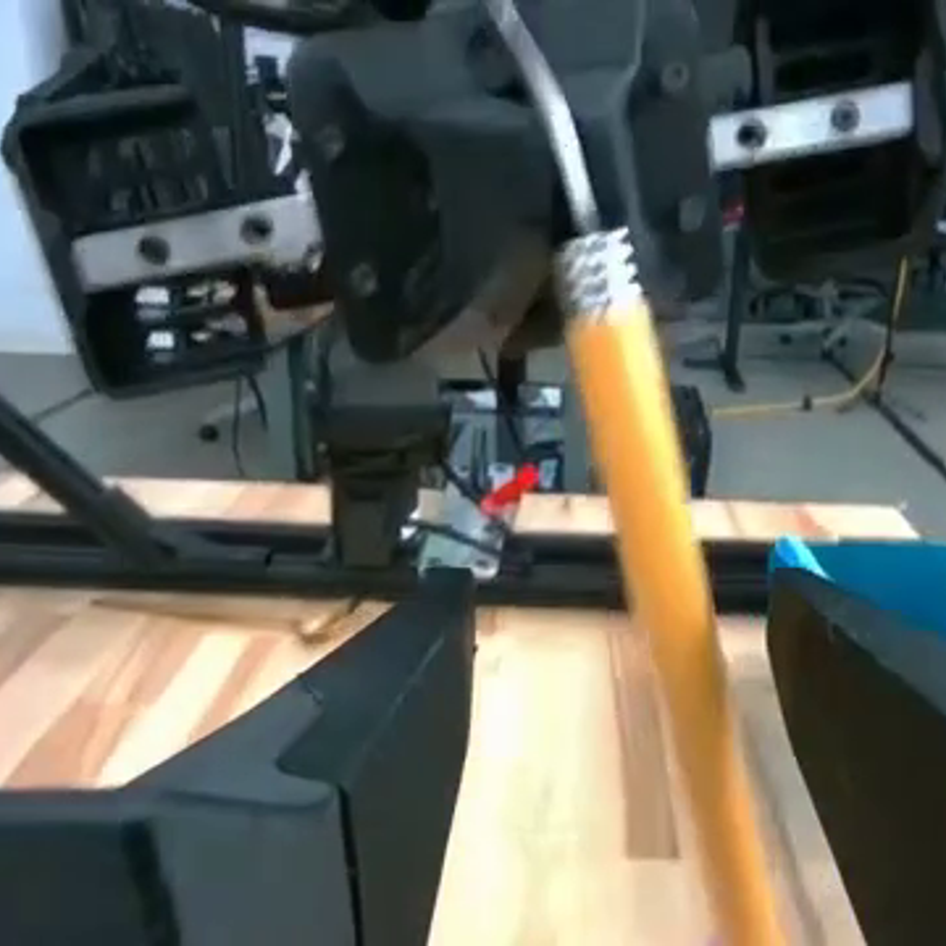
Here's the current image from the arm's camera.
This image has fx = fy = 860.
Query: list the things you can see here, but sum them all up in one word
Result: equipment
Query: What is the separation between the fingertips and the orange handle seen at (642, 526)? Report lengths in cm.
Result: 1.2 centimetres
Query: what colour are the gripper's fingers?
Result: the gripper's fingers are black.
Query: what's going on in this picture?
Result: a gripper is over a striped wooden surface with a yellow-orange stick that has a metal end between its fingers, and there's dark machinery behind it.
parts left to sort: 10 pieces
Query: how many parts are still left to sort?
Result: 10 pieces left
